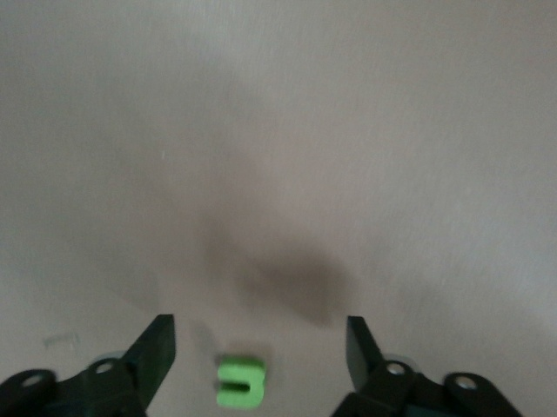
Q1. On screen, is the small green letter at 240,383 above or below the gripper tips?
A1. below

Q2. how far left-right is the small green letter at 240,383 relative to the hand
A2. left: 1.0 cm

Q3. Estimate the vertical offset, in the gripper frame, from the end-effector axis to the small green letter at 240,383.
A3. down: 2.4 cm

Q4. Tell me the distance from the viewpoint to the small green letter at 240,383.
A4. 16.9 cm

